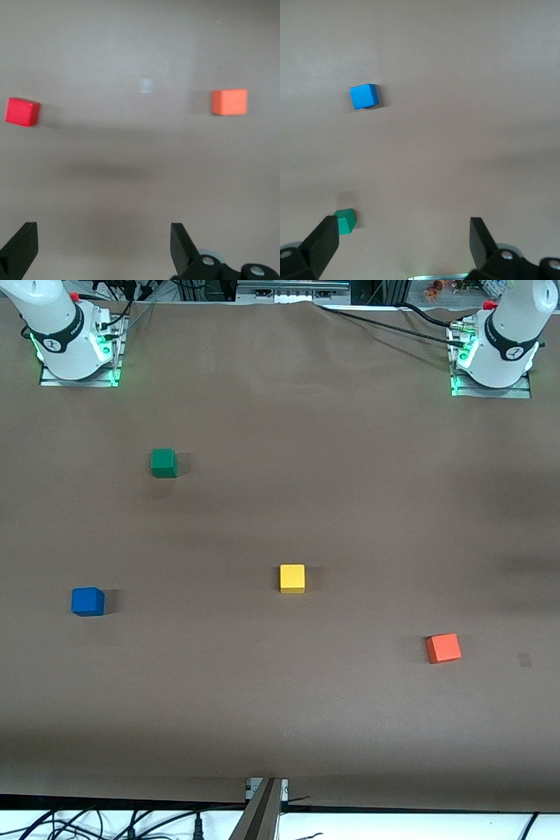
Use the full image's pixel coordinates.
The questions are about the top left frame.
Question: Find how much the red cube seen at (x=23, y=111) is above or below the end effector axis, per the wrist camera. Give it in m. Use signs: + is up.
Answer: 0.098

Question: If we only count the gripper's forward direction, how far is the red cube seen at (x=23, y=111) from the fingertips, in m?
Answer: 0.296

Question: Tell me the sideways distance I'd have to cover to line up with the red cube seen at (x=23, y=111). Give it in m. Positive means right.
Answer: -0.182

